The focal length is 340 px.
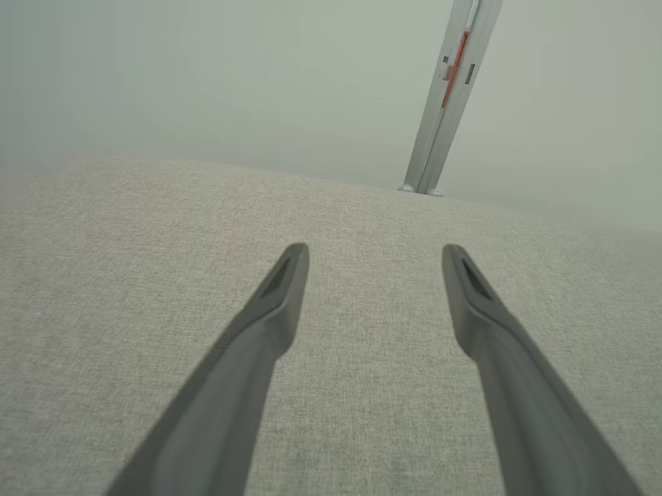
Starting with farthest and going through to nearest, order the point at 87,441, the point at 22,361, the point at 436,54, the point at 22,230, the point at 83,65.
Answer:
1. the point at 83,65
2. the point at 436,54
3. the point at 22,230
4. the point at 22,361
5. the point at 87,441

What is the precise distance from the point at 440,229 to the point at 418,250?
0.054 m

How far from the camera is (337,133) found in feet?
2.193

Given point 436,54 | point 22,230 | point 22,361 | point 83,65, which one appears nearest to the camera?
point 22,361

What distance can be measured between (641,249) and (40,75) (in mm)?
1025

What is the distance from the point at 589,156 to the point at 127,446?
2.857 feet

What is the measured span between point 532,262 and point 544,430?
12.32 inches

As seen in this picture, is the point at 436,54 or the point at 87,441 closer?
the point at 87,441

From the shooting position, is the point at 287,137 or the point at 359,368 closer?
the point at 359,368

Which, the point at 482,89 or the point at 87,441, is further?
the point at 482,89

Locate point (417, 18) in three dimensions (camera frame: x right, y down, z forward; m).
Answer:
(0.147, -0.392, 0.541)

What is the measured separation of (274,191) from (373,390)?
9.42 inches

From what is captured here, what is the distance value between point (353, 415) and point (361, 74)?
585 mm

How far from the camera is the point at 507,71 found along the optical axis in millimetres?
577

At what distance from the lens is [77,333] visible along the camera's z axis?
206 millimetres

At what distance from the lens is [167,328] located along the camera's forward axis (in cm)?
21.4

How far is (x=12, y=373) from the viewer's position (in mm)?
185

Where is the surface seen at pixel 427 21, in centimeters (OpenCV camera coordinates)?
(16.5, -39.0, 54.1)

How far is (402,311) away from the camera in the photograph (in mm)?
244

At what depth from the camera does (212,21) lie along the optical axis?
0.566 m

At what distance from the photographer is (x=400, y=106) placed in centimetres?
62.9

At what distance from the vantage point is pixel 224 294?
0.784 feet

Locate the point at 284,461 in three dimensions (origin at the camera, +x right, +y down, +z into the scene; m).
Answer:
(-0.022, 0.103, 0.166)
